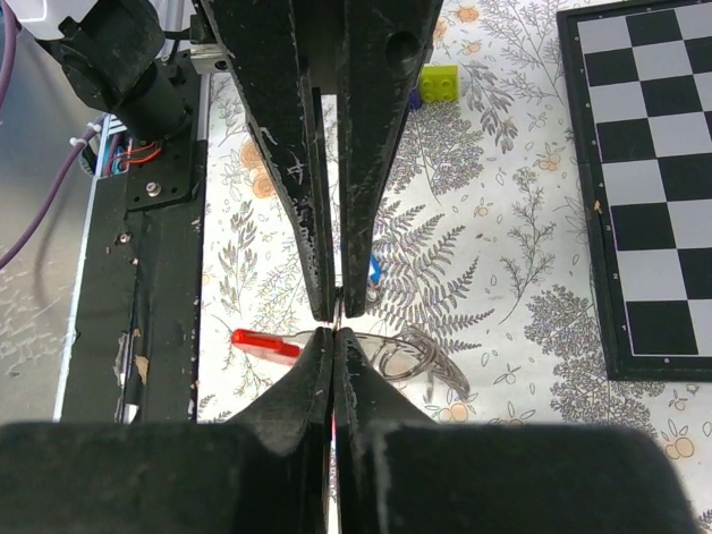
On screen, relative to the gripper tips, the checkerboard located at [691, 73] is higher.
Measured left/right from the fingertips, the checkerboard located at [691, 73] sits 266 millimeters to the right.
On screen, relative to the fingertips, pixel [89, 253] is higher.
